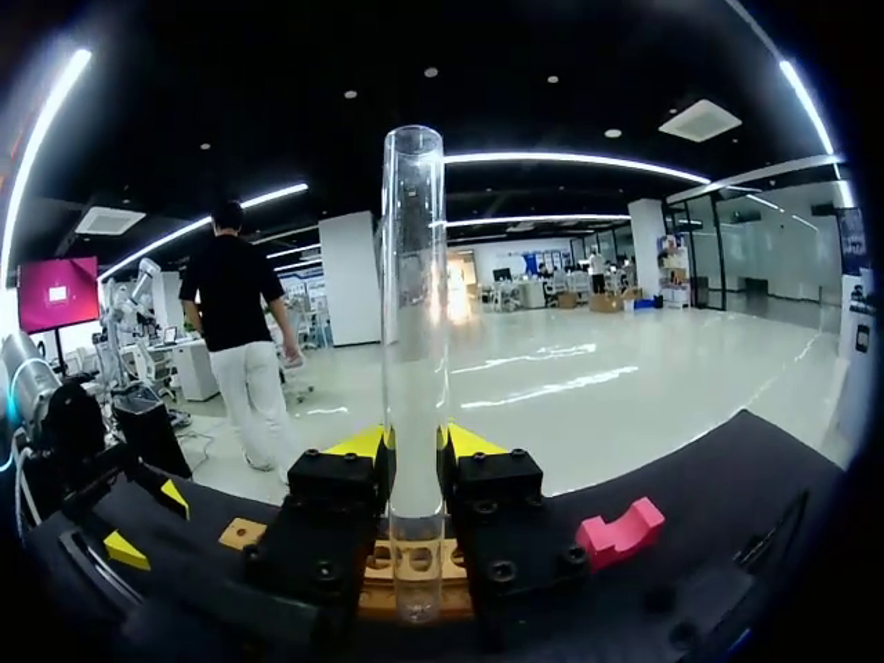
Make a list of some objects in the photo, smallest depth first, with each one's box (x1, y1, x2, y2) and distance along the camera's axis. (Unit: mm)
1. white cabinet: [173, 340, 220, 401]; 2681 mm
2. cardboard box: [590, 294, 623, 314]; 5179 mm
3. white office chair: [568, 271, 591, 301]; 5551 mm
4. cardboard box: [558, 291, 577, 309]; 5704 mm
5. white office chair: [490, 283, 504, 312]; 5806 mm

